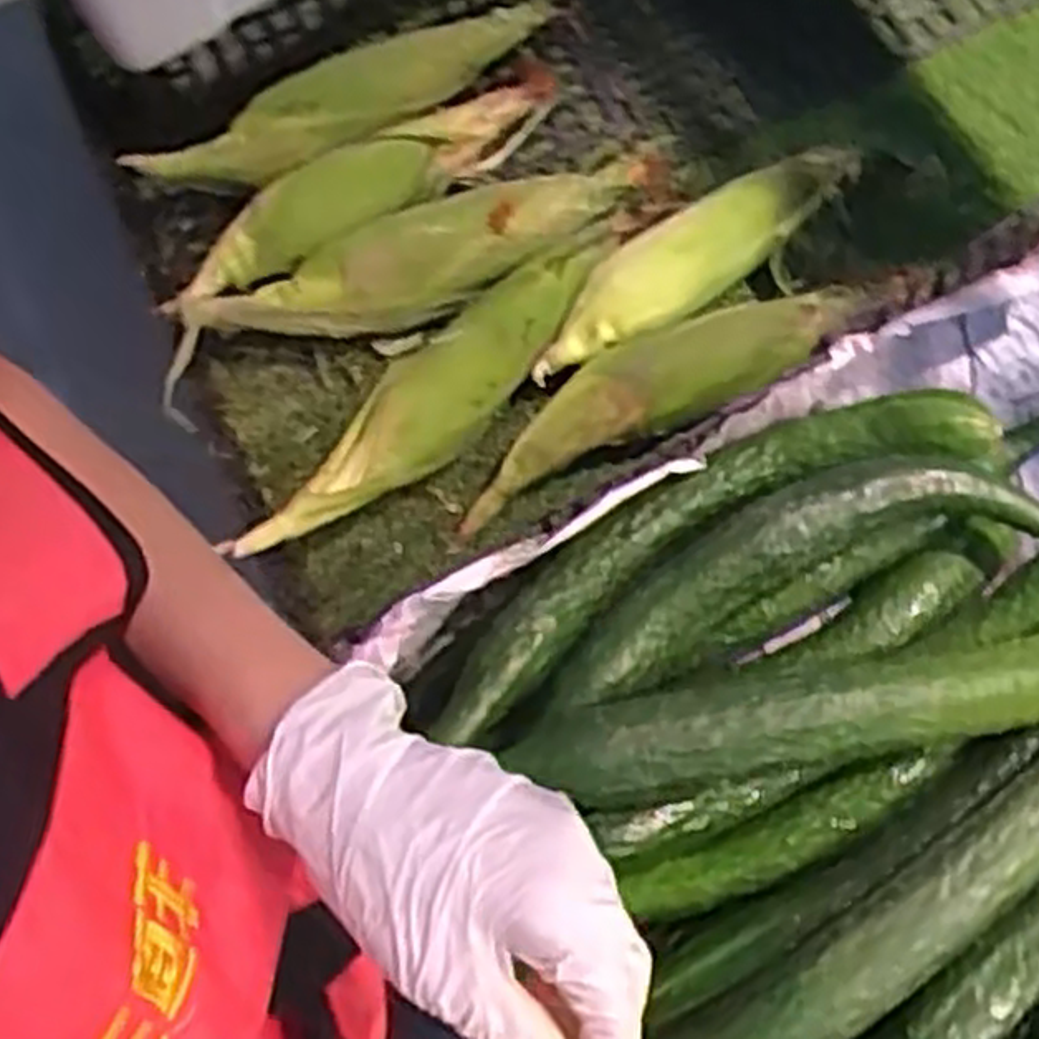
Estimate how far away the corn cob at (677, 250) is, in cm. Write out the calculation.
Endpoints: (538, 359), (858, 171)
True size ~ 25.0 cm
Apparent size = sqrt((858 - 538)**2 + (359 - 171)**2) = 371 px
Focal length ~ 1200 px
Distance from the camera = focal length * true size / apparent size = 1200 * 25.0 / 371 = 80.9 cm
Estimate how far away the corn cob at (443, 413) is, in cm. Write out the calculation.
Endpoints: (222, 554), (616, 238)
True size ~ 33.0 cm
Apparent size = sqrt((616 - 222)**2 + (554 - 238)**2) = 505 px
Distance from the camera = focal length * true size / apparent size = 1200 * 33.0 / 505 = 78.4 cm
